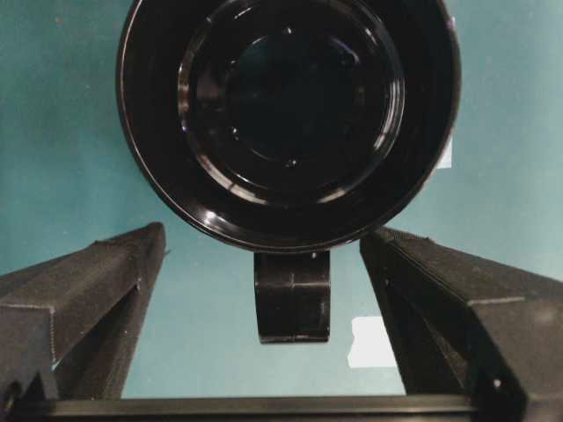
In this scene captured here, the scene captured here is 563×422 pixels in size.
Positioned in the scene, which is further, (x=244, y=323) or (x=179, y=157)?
(x=244, y=323)

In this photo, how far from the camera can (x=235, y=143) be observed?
0.172 m

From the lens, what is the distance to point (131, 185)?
0.617 feet

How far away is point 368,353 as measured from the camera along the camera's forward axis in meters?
0.191

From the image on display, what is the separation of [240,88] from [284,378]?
0.327 ft

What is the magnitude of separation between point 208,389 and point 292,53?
4.63 inches

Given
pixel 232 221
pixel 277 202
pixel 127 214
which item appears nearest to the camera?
pixel 232 221

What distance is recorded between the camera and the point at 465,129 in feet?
0.588

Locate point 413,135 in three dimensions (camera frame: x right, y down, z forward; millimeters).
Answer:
(35, -18, 139)

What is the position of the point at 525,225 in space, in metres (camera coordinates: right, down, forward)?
(0.083, 0.006, 0.182)

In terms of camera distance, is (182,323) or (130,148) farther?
(182,323)

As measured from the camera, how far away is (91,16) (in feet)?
0.595

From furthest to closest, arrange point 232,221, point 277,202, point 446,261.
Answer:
point 277,202, point 232,221, point 446,261

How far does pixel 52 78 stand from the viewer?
0.606 ft

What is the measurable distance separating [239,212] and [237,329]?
65 mm

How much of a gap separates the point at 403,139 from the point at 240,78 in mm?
55

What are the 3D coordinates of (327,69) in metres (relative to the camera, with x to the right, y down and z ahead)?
(0.017, -0.042, 0.169)

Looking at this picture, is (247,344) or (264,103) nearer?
(264,103)

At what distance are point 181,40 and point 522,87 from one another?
107mm

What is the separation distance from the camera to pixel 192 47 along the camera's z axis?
6.02 inches

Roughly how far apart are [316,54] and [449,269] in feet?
0.286

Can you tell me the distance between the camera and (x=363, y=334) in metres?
0.190

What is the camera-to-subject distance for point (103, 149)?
0.187 metres
